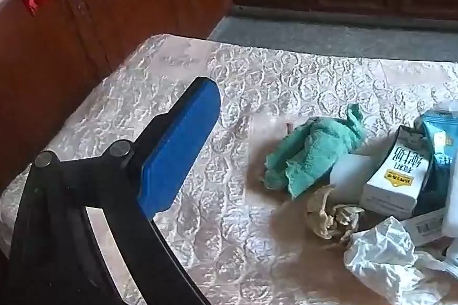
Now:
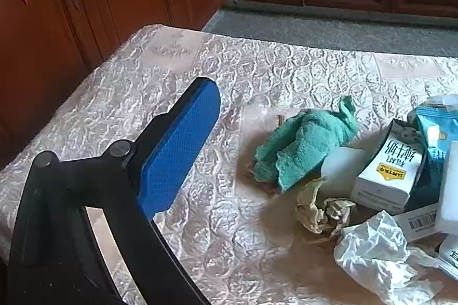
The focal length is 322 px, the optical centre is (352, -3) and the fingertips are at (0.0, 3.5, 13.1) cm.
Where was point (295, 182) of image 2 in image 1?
[305, 189]
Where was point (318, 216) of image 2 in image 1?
[327, 222]
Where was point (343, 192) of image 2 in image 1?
[352, 199]
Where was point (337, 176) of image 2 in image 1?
[346, 183]
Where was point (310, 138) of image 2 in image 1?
[319, 146]
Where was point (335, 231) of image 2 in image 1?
[344, 236]
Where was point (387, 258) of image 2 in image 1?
[395, 262]
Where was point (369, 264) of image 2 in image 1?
[378, 268]
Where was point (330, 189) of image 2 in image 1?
[339, 196]
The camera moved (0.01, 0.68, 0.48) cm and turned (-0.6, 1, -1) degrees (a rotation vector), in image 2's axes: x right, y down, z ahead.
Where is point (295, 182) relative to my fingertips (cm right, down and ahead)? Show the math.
Same point in image 1: (305, 189)
Lens distortion: too large to triangulate
Depth by eye ≈ 28.1 cm
Right of the camera ≈ -5.7 cm
Down from the camera ≈ 18.6 cm
From the fingertips = (right, down, depth) - fingertips = (-5.7, 18.6, 28.1) - (0.0, 3.5, 13.1) = (-5.7, 15.1, 15.0) cm
Would closing now pinch that exact spot? no
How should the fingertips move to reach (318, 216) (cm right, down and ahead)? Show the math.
Same point in image 1: (327, 222)
Lens distortion: too large to triangulate
Depth by eye ≈ 22.7 cm
Right of the camera ≈ -3.0 cm
Down from the camera ≈ 18.6 cm
From the fingertips = (right, down, depth) - fingertips = (-3.0, 18.6, 22.7) - (0.0, 3.5, 13.1) = (-3.0, 15.1, 9.6) cm
Would closing now pinch that exact spot? no
